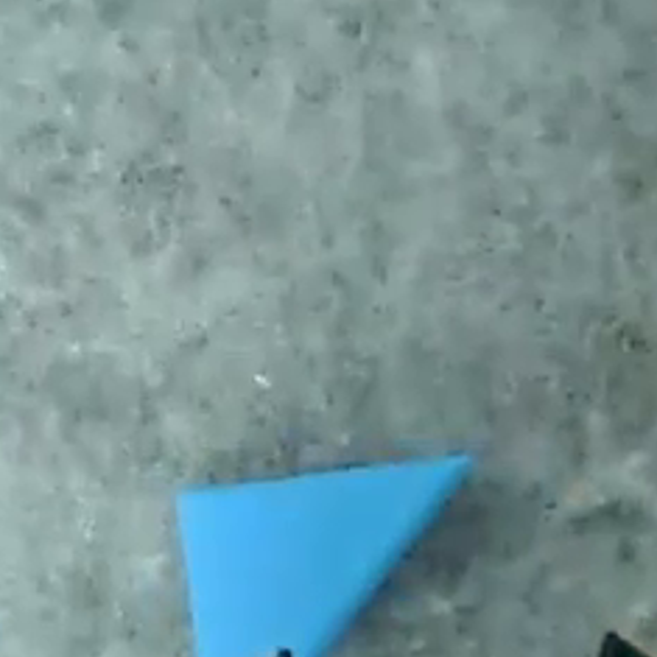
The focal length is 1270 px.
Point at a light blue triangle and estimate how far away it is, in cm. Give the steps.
Location: (303, 557)
Edges: (319, 473), (340, 634)
Span in pixels = sqrt((340 - 319)^2 + (634 - 473)^2) = 162 px
Actual span ≈ 1.8 cm
Distance from the camera = focal length * actual span / span in pixels = 1270 * 1.8 / 162 = 14.1 cm
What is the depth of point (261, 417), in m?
0.15
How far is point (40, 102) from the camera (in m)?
0.15
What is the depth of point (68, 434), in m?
0.15
